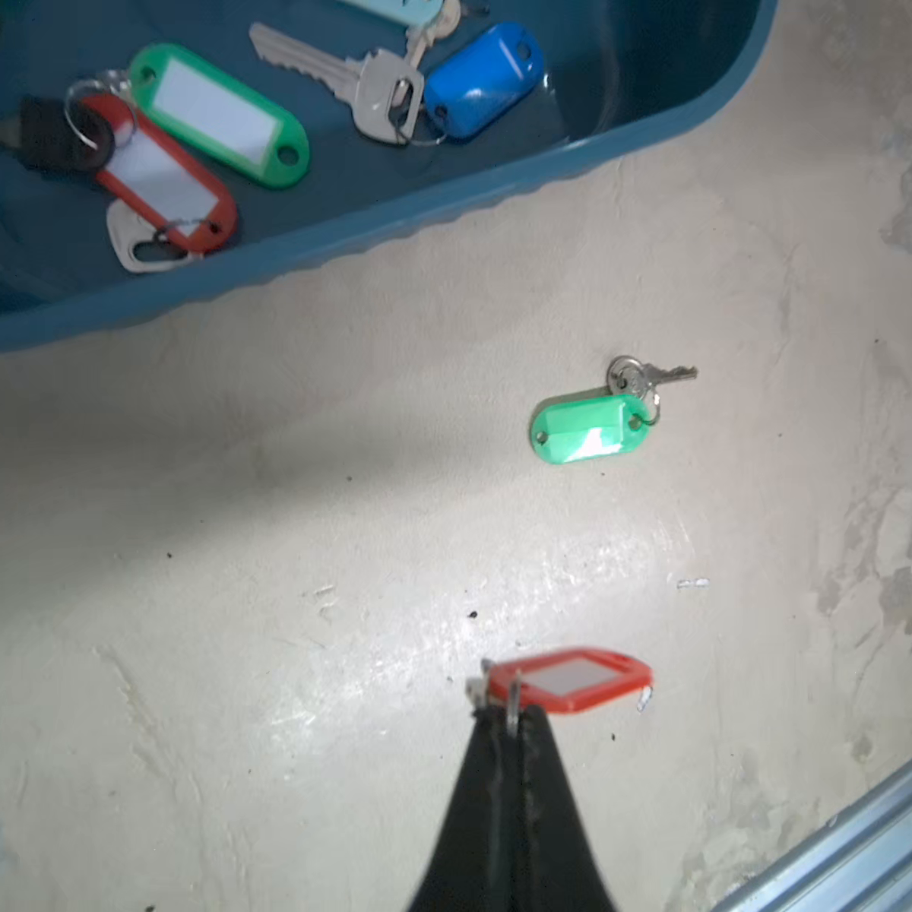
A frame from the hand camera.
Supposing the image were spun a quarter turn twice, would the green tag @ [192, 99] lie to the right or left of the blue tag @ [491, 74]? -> Right
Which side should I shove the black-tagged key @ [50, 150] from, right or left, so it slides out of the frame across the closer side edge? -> Right
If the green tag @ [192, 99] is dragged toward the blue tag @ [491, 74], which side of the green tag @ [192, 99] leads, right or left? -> Right
